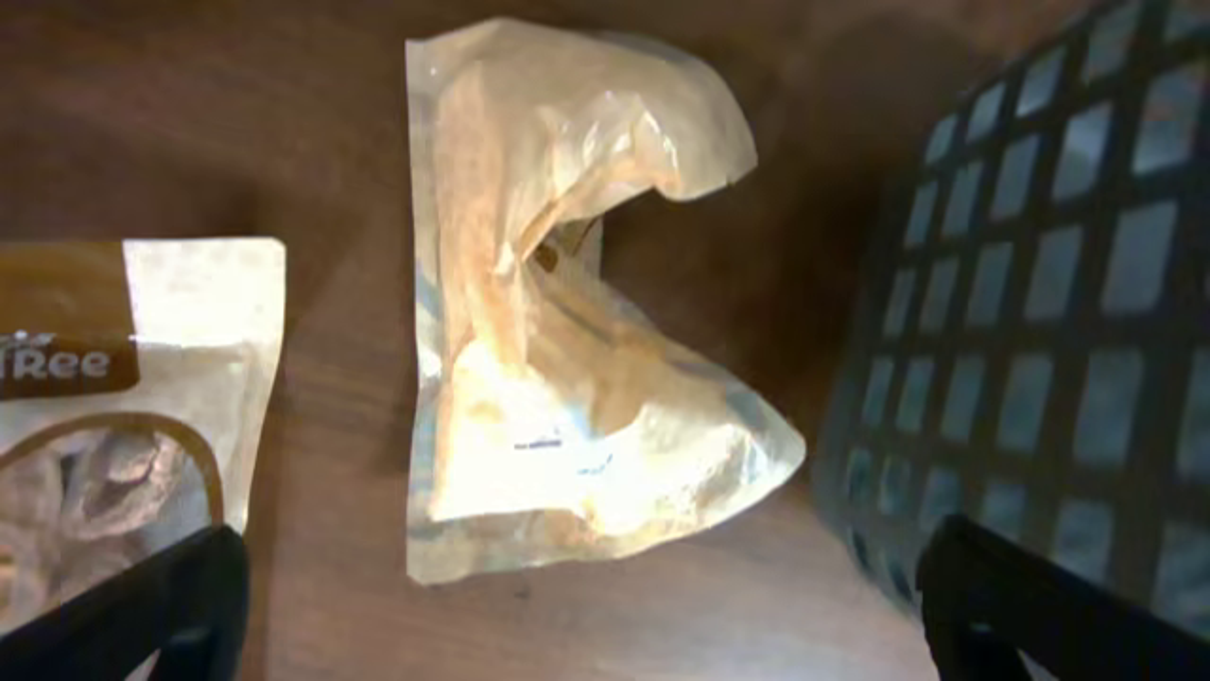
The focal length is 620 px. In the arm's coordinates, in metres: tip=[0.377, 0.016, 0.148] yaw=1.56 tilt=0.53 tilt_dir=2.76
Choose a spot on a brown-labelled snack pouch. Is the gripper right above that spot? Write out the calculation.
Brown-labelled snack pouch: at (114, 436)
Spot straight below the gripper: (528, 449)
Gap right in the picture ≈ -0.129 m
Gap up in the picture ≈ 0.006 m
Picture right, in the arm's axes = (cos(yaw), sin(yaw)) = (cos(1.56), sin(1.56)) = (0.011, 1.000)
Picture up, in the arm's axes = (-sin(yaw), cos(yaw)) = (-1.000, 0.011)
Move = gap right * picture right + gap up * picture up = -0.129 * (0.011, 1.000) + 0.006 * (-1.000, 0.011) = (-0.007, -0.129) m
Target = tip + move = (0.377, 0.016) + (-0.007, -0.129) = (0.370, -0.113) m
Length of the move = sqrt((-0.007)^2 + (-0.129)^2) = 0.129 m
Lined up (within 0.02 m)? 0.129 >= 0.02, so no
